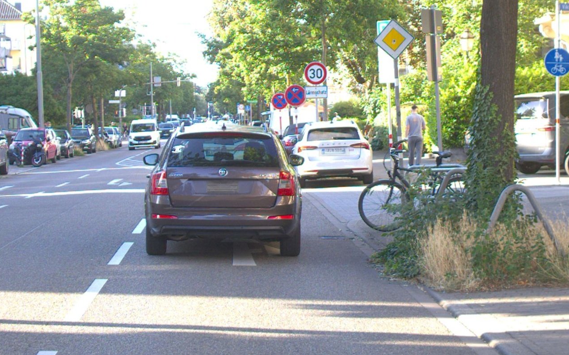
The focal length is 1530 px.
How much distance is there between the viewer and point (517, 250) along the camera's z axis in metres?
13.6

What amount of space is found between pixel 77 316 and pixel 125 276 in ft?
9.98

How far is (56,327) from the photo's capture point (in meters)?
11.1

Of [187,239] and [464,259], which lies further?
[187,239]

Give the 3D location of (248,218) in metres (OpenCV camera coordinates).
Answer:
(-0.37, 0.42, 15.86)

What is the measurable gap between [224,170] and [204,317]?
4229 mm

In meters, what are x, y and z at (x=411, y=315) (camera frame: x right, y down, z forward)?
(1.01, 1.09, 12.20)

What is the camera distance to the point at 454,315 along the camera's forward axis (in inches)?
478

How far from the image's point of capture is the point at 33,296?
1309 centimetres

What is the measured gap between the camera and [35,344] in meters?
10.3

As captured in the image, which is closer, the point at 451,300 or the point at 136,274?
the point at 451,300

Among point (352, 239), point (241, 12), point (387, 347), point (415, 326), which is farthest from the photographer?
point (241, 12)

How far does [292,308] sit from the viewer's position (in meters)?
12.7

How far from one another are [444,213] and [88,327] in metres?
5.21

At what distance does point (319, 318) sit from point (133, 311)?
4.84ft

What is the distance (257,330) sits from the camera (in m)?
11.2

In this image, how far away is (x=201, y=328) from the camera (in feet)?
37.1

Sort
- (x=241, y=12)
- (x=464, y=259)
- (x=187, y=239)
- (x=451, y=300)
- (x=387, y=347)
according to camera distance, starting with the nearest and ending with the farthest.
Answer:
(x=387, y=347), (x=451, y=300), (x=464, y=259), (x=187, y=239), (x=241, y=12)

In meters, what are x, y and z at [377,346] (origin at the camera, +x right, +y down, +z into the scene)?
(0.63, 1.14, 10.44)

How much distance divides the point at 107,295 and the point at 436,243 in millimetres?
3247

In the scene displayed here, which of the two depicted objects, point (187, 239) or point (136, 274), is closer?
point (136, 274)

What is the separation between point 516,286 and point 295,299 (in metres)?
1.98

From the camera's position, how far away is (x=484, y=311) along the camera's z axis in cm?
1224
